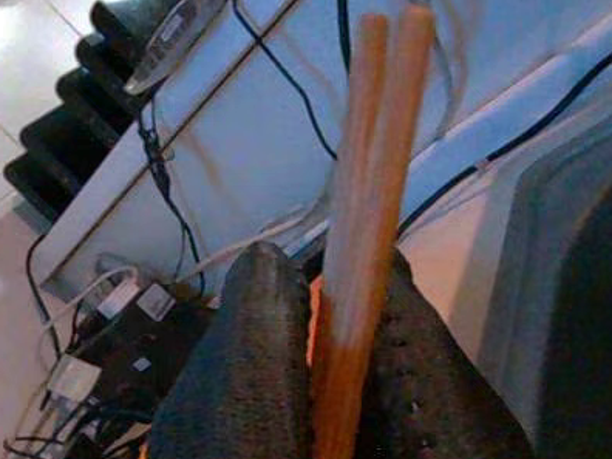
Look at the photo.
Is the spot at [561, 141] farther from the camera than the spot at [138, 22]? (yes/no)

No.

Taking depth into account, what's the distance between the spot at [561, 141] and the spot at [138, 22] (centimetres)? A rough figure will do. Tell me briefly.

A string stretched from the spot at [561, 141] to the spot at [138, 22] would measure 43 cm.

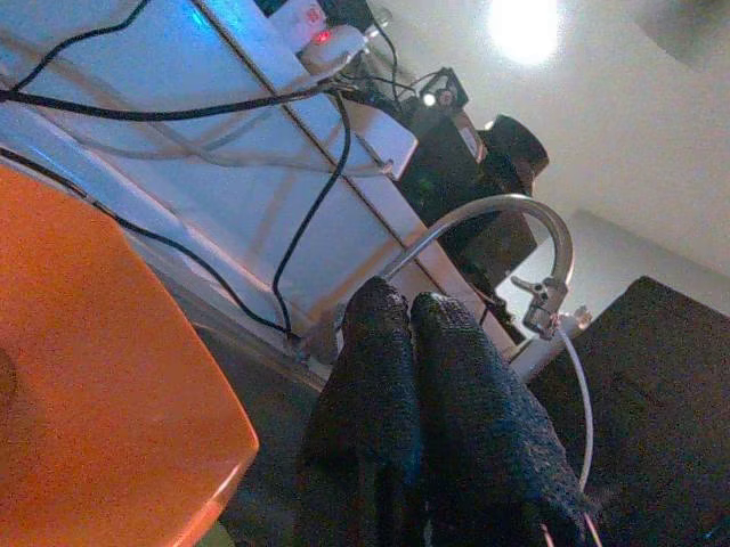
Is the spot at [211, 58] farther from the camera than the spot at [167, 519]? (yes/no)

Yes.

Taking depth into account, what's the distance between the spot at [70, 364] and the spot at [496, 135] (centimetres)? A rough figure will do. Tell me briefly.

A string stretched from the spot at [70, 364] to the spot at [496, 135] would measure 76 cm.

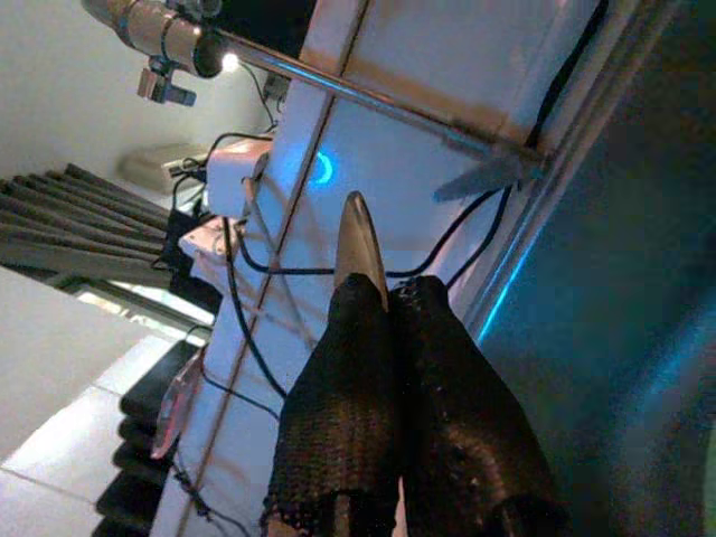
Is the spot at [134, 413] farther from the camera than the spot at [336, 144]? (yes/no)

Yes.

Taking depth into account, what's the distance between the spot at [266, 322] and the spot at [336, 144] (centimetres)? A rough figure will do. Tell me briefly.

A string stretched from the spot at [266, 322] to the spot at [336, 144] would measure 22 cm.

